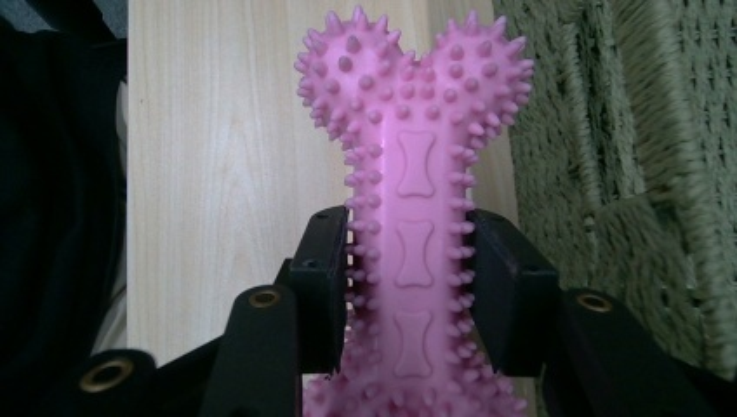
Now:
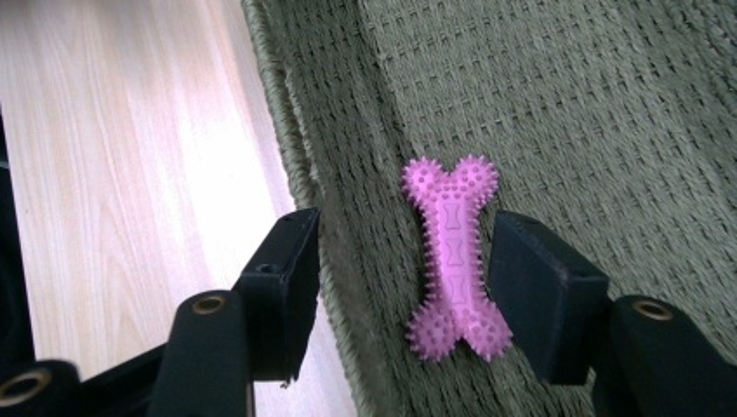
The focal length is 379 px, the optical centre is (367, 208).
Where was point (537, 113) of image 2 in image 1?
out of view
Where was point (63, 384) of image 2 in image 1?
on the gripper
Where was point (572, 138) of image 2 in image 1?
out of view
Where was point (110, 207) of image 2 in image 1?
[244, 124]
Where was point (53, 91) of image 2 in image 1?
out of view
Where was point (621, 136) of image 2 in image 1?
out of view
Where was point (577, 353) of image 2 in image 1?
on the gripper
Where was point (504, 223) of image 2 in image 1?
on the gripper
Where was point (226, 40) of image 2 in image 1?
out of view
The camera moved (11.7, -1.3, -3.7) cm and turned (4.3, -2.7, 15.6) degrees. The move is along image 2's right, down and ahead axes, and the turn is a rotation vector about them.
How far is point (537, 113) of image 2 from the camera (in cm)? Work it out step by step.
Same point in image 1: out of view, so can't triangulate
Depth by eye: about 24.7 cm
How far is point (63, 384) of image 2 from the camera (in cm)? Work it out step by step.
Same point in image 1: it moves with the camera, so can't triangulate
Depth by eye: about 5.2 cm
